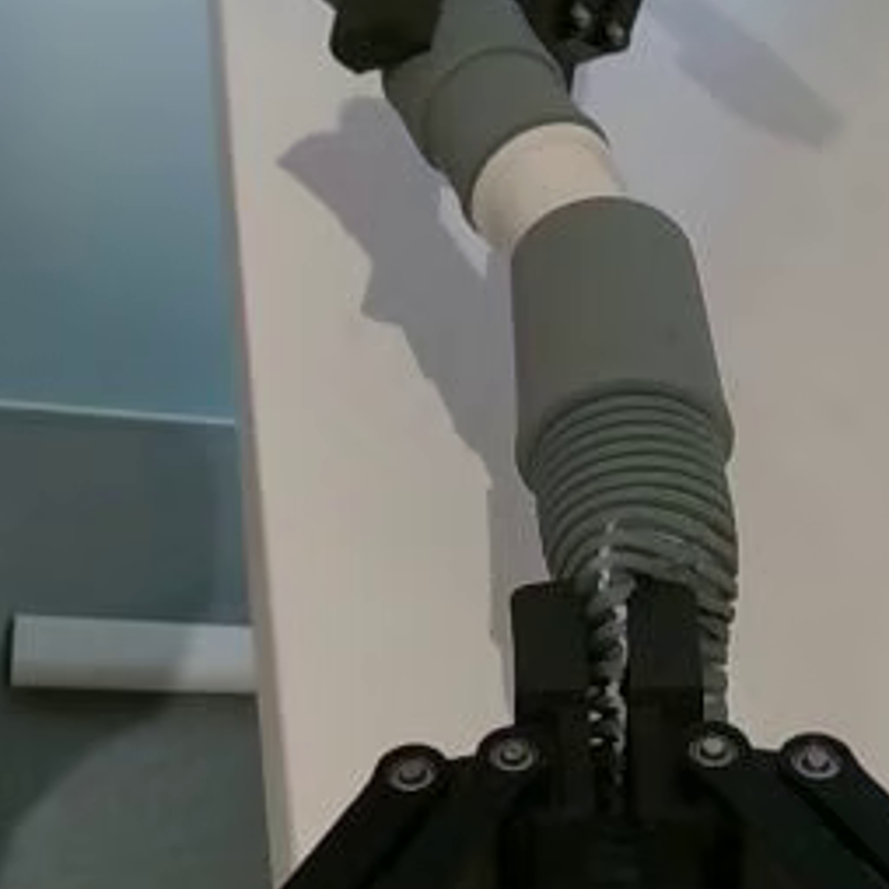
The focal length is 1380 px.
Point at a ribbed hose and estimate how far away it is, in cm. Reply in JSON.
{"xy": [631, 470], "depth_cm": 17.8}
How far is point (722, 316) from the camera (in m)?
0.435
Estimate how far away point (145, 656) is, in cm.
139.5
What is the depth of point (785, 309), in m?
0.450
